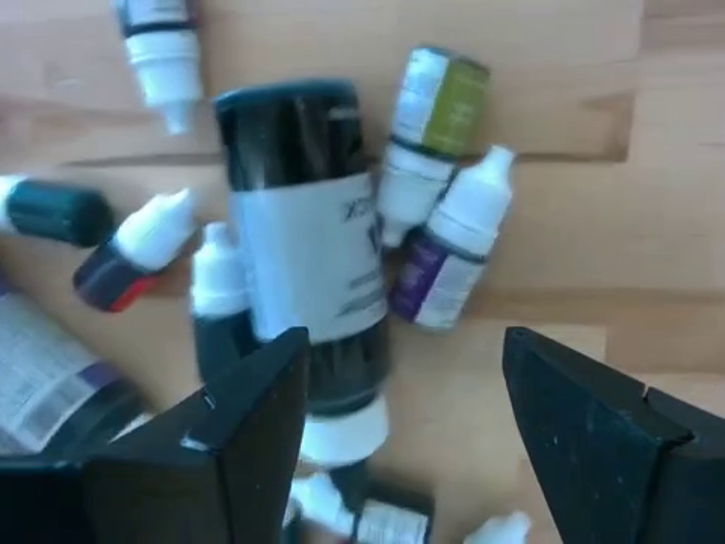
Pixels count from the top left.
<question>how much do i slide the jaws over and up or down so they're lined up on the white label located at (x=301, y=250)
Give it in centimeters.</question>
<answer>left: 2.6, then up: 2.1</answer>
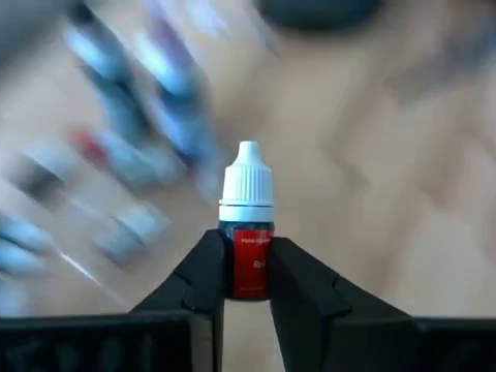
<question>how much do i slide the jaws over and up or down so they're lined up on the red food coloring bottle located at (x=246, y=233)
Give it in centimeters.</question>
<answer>left: 0.2, then up: 1.2</answer>
